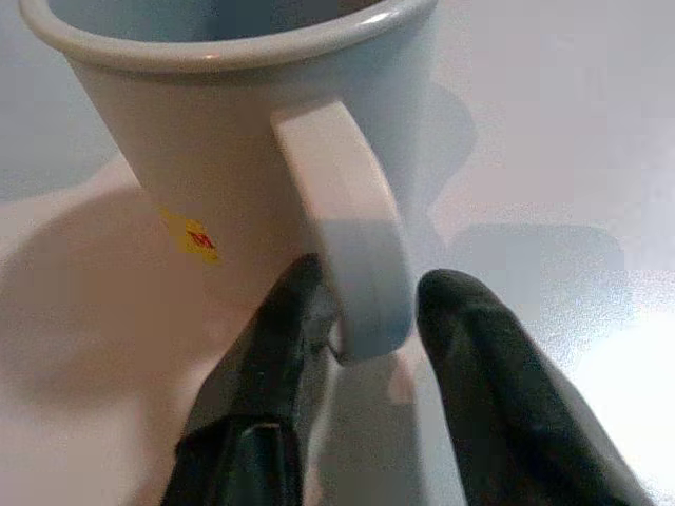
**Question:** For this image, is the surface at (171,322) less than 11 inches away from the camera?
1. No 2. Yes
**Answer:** 2.

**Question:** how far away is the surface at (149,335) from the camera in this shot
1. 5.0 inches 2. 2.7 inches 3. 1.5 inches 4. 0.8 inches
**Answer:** 1.

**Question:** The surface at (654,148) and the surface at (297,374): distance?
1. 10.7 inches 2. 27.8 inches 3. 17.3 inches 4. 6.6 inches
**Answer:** 4.

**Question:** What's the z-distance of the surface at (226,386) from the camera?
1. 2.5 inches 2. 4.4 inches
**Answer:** 1.

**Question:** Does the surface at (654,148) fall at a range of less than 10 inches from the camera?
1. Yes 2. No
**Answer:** 1.

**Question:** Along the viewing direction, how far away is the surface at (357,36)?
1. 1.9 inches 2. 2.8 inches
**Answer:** 2.

